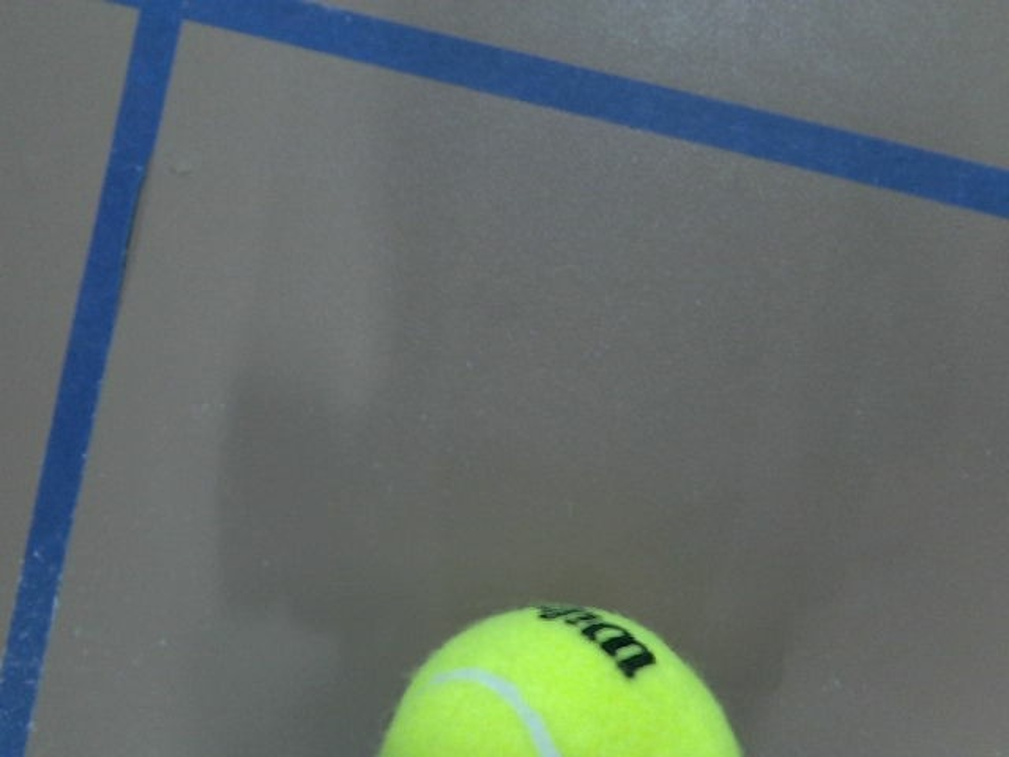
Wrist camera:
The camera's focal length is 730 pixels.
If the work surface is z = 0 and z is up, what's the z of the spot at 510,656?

It's 4.4 cm up.

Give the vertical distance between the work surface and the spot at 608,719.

It's 5.5 cm up.

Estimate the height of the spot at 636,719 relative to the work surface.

Its height is 5.3 cm.

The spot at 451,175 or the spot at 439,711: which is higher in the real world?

It's the spot at 439,711.

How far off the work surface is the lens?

The camera is at 16.7 cm.

